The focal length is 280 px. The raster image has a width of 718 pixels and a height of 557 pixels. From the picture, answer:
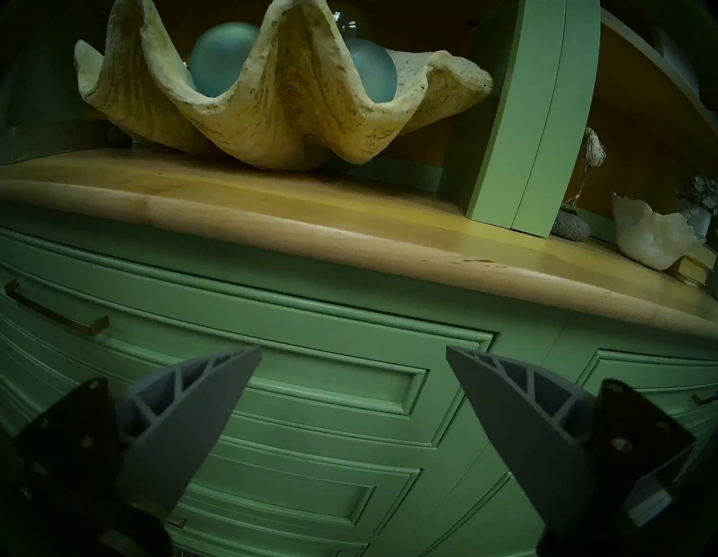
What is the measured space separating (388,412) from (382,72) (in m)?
0.342

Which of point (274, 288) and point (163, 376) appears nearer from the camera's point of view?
point (163, 376)

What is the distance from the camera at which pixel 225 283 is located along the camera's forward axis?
0.199m

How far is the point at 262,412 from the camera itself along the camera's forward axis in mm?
251

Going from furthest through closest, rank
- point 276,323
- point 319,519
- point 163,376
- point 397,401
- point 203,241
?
point 319,519
point 397,401
point 276,323
point 203,241
point 163,376

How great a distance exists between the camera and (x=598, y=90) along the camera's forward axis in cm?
40.0

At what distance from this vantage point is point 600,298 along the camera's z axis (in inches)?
6.40

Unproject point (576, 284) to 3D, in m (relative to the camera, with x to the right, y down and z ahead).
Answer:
(0.146, 0.005, 0.162)

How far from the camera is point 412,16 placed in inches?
16.87

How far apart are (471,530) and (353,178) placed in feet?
1.937

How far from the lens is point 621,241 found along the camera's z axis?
1.208 feet

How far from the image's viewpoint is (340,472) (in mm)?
283

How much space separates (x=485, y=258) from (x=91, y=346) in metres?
0.368

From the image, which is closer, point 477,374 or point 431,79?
point 477,374

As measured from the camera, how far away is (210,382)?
7.5 cm

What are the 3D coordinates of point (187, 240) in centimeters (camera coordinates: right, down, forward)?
(-11.9, -2.5, 18.5)

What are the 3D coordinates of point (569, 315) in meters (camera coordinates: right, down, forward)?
(0.169, 0.030, 0.194)

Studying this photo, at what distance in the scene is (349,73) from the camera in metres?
0.199

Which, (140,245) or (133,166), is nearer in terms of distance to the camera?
(140,245)

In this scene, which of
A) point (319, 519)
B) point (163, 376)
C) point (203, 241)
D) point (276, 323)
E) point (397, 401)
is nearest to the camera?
point (163, 376)

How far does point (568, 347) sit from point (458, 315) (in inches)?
4.27

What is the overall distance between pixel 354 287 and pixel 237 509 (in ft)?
1.298

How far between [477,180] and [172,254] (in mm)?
327
